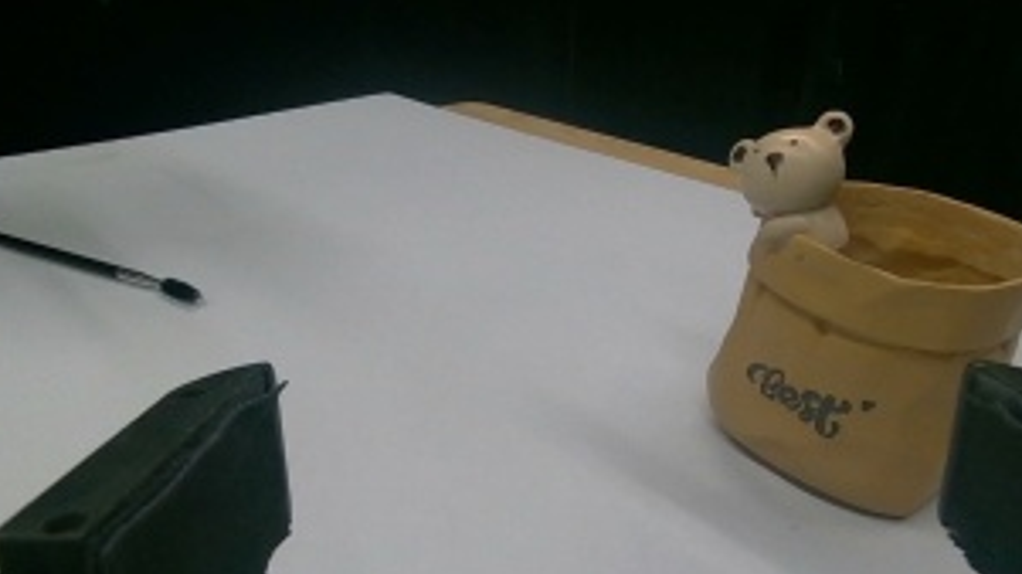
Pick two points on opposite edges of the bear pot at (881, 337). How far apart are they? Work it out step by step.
Real size ~ 9.8 cm
Edge pixels: (757, 461), (909, 188)
Size in the image = sqrt((909 - 757)**2 + (461 - 188)**2) = 312 px
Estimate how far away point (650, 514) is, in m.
0.220
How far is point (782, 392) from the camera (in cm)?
21.7
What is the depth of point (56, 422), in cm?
25.4
